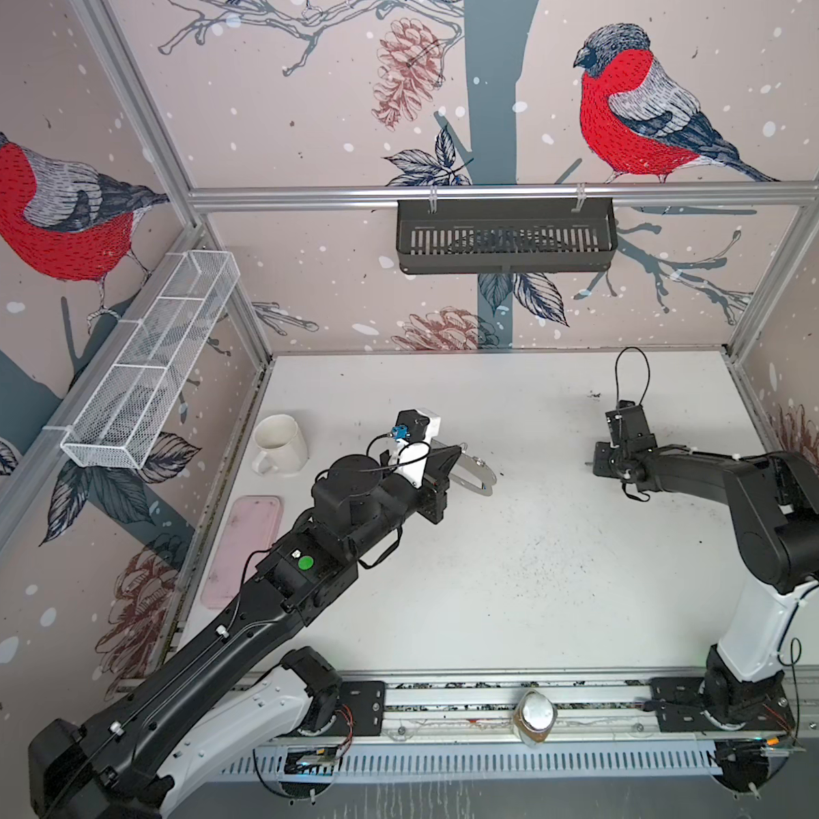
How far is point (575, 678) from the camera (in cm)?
77.8
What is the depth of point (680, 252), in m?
1.084
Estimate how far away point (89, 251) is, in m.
0.756
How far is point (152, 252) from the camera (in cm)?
91.4
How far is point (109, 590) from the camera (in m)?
0.784
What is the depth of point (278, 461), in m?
0.982
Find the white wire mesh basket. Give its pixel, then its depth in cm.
(158, 347), 82.9 cm
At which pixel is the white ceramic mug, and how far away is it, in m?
(280, 443), 0.958 m
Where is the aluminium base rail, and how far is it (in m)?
(419, 709), 0.759 m
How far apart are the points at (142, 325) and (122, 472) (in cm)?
24.0
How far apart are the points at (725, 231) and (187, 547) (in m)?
1.271
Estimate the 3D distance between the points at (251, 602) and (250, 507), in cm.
50.7
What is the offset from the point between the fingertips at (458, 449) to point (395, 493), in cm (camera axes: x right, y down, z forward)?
-7.3, 4.3, -10.0
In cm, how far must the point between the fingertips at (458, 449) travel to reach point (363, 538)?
19.4
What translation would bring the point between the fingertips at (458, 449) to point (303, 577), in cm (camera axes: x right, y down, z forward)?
-15.3, 11.0, -19.3
